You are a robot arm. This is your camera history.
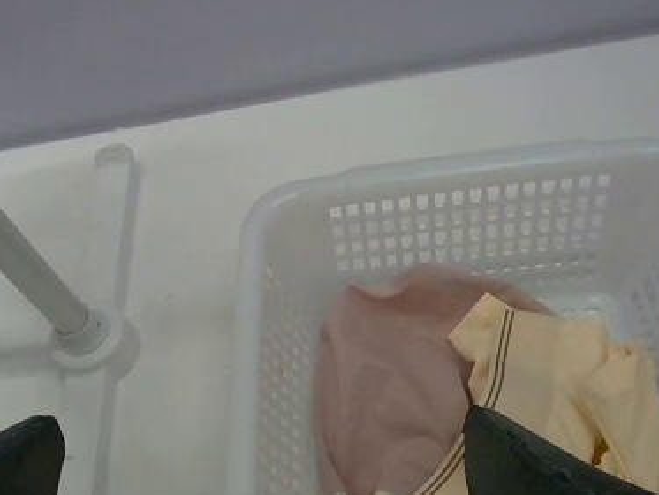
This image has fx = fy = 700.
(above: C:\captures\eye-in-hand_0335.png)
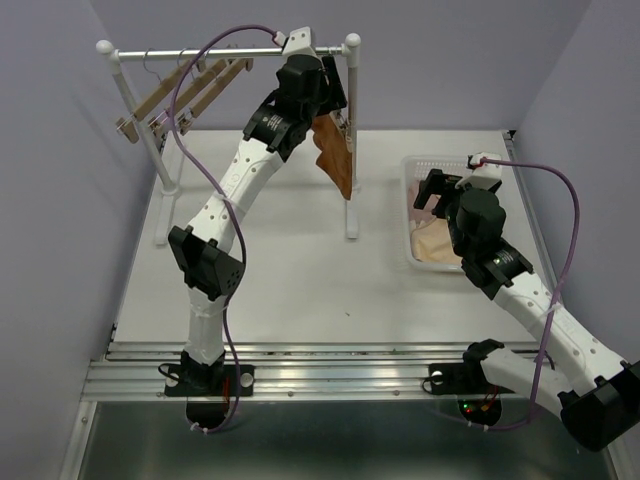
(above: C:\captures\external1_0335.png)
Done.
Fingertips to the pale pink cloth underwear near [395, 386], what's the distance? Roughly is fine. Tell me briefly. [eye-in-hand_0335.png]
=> Around 26 cm to the pale pink cloth underwear near [395, 386].
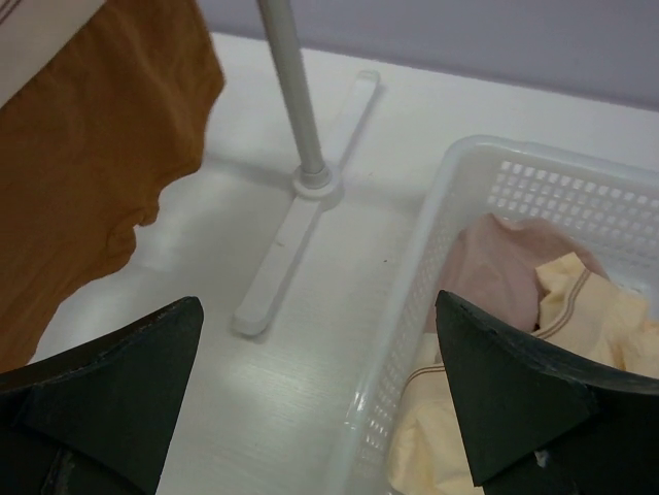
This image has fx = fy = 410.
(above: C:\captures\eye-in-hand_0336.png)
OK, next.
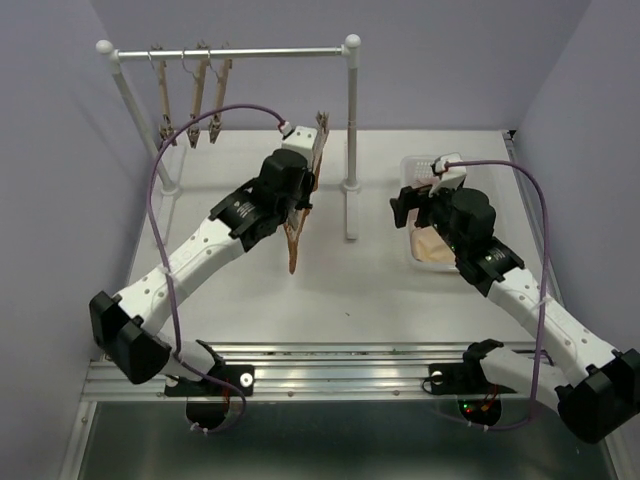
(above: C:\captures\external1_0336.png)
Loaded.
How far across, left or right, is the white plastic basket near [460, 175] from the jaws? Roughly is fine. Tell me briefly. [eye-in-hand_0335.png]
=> Probably 11 cm to the right.
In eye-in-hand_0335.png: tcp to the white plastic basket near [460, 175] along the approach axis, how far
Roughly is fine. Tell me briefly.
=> Roughly 24 cm ahead of the tips.
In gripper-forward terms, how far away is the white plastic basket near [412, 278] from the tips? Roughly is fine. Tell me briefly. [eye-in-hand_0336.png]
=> About 10 cm along the axis.
